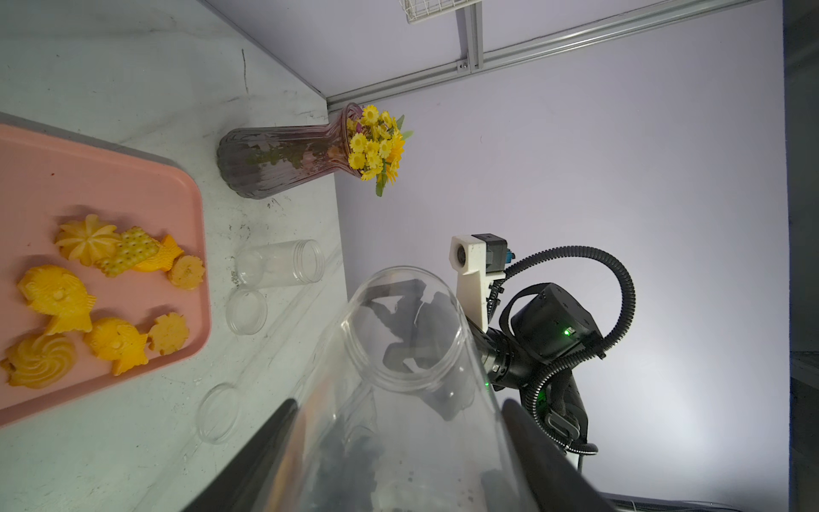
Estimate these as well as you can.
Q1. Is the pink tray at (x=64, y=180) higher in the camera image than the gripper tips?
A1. Yes.

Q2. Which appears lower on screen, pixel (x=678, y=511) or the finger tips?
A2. Pixel (x=678, y=511).

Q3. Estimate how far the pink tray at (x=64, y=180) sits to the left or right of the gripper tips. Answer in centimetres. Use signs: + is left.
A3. +31.4

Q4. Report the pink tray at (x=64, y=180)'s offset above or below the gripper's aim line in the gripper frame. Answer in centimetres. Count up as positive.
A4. +2.4

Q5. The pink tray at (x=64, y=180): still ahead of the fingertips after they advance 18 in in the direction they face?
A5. No.

